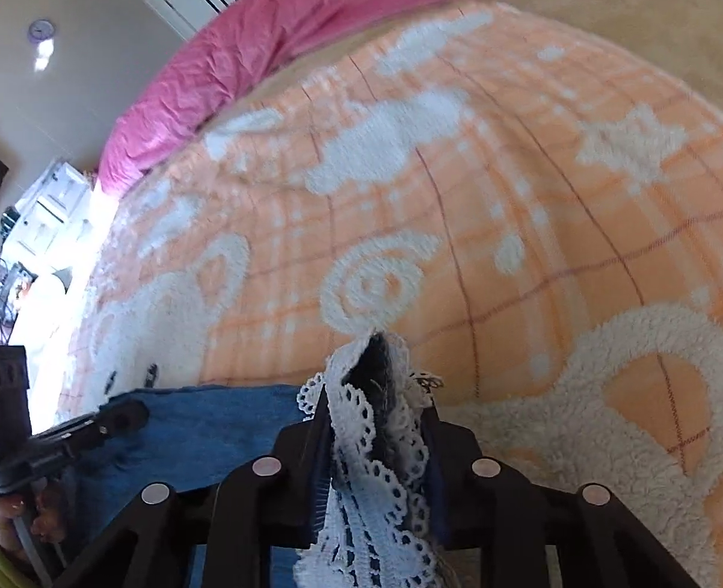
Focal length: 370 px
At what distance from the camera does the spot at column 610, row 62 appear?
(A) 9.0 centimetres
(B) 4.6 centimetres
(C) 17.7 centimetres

(C) 17.7 centimetres

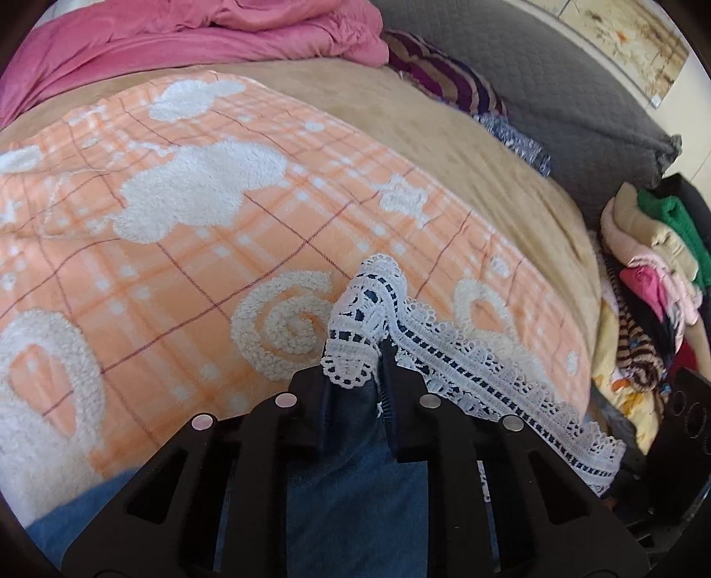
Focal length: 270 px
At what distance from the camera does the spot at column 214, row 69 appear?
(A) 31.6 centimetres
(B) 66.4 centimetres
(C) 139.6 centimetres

(A) 31.6 centimetres

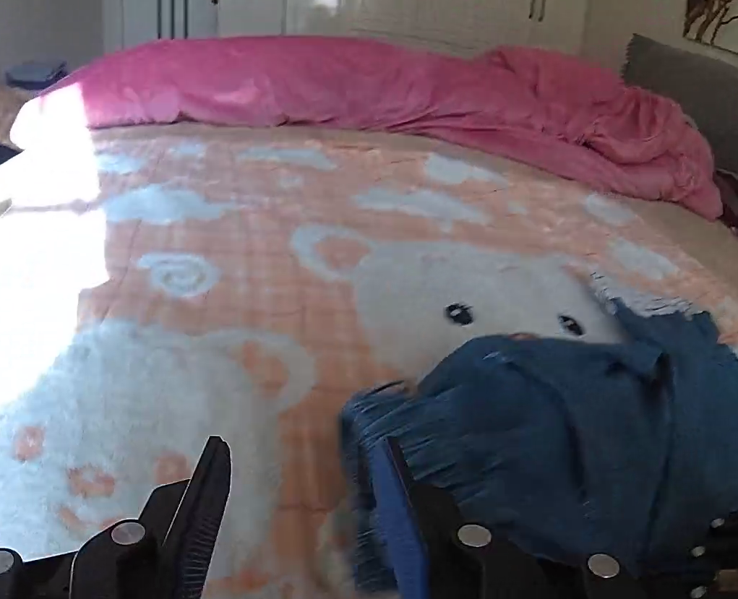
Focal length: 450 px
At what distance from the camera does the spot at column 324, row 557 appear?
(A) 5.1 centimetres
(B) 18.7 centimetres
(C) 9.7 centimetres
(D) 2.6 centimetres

(B) 18.7 centimetres

